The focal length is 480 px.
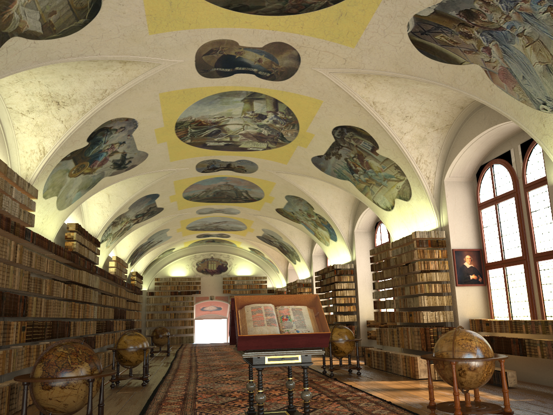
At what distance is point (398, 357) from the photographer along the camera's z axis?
516 inches

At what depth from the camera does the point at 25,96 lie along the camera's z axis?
10634 millimetres

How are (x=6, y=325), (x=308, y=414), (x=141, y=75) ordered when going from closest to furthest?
(x=308, y=414) → (x=6, y=325) → (x=141, y=75)

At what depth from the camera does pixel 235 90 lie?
12525mm

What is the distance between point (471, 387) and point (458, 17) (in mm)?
6165

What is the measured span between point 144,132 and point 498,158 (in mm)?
9705

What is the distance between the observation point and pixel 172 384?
40.9ft

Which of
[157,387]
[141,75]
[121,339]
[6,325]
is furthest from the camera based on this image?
[121,339]

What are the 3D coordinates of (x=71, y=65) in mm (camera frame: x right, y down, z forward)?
(-4233, -3126, 9890)

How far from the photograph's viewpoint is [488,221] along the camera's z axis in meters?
12.8

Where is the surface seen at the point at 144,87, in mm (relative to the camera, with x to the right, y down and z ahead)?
(-3144, -3076, 11400)

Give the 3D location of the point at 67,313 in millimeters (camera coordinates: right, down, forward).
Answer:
(-6231, 2859, 14257)

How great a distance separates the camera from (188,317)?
1395 inches

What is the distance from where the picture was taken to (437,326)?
42.1ft

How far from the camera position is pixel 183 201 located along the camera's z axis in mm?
23055

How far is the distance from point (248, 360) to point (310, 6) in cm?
656

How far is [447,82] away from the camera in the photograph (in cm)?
993

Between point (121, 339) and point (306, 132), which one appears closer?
point (121, 339)

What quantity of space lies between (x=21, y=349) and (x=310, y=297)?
7.28 meters

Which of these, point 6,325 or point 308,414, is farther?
point 6,325

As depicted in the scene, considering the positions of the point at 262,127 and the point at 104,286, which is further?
the point at 104,286

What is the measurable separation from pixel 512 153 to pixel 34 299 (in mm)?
12083

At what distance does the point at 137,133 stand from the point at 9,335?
637cm
